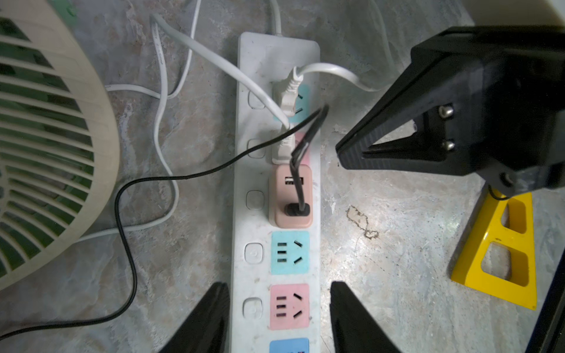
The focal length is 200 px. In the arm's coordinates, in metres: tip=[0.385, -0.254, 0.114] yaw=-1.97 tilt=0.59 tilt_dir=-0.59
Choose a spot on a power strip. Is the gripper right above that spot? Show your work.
Power strip: pixel (275, 266)
Where the gripper would land: (268, 251)
Error right in the picture: about 0.006 m
Error up in the picture: about -0.012 m
Picture right, in the arm's axes = (cos(yaw), sin(yaw)) = (cos(-1.97), sin(-1.97)) = (-0.389, -0.921)
Picture up, in the arm's axes = (-sin(yaw), cos(yaw)) = (0.921, -0.389)
Move = error right * picture right + error up * picture up = 0.006 * (-0.389, -0.921) + (-0.012) * (0.921, -0.389) = (-0.013, -0.001) m
Goal = tip + move = (0.385, -0.254) + (-0.013, -0.001) = (0.372, -0.255) m
Length of the move = sqrt((-0.013)^2 + (-0.001)^2) = 0.013 m
Lined up (within 0.02 m)? 0.013 < 0.02, so yes
